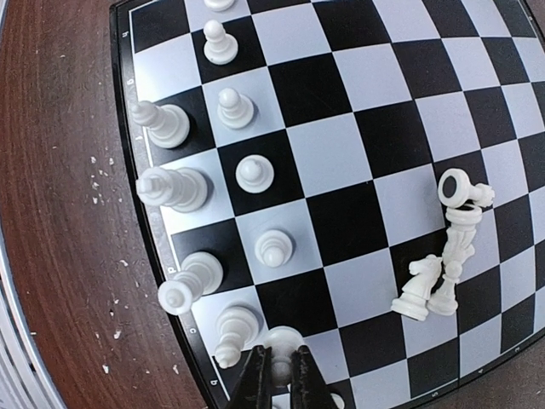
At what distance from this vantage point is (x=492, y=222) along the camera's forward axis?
4.84 inches

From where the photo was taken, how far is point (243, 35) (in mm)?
124

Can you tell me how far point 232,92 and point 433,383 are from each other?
0.179 metres

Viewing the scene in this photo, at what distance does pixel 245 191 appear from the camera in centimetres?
12.5

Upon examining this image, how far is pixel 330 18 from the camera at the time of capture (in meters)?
0.123

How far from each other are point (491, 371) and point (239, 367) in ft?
0.511

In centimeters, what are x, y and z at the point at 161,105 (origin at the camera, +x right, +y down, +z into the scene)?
(-5.5, -4.6, 12.5)

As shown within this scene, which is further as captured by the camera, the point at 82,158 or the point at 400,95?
the point at 82,158

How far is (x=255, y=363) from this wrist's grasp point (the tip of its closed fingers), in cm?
1.8

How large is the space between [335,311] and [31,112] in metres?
0.227

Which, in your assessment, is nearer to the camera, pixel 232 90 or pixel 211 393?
pixel 232 90

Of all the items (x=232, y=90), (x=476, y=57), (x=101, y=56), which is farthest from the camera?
(x=101, y=56)

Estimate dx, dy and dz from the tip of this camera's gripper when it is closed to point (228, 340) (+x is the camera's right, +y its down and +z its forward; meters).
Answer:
(-0.020, -0.001, 0.010)

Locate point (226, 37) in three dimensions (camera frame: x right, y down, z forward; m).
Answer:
(-0.022, -0.074, 0.114)

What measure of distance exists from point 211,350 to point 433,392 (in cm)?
12.9

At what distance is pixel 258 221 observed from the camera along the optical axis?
12.5 centimetres

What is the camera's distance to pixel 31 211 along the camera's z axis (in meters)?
0.144

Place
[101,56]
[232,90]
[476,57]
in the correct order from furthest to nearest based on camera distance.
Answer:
1. [101,56]
2. [476,57]
3. [232,90]

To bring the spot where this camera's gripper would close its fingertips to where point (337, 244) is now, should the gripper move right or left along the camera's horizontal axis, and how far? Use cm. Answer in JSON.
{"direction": "right", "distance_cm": 2.5}

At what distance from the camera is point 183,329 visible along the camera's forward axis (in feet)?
0.416

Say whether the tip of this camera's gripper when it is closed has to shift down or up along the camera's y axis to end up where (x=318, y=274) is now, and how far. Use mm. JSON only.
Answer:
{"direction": "up", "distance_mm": 22}

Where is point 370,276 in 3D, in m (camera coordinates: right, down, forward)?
(0.043, 0.034, 0.124)

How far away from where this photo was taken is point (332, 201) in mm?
124

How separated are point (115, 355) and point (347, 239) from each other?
156mm

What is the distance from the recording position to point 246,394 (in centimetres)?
6.2

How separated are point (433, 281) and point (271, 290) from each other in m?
0.075
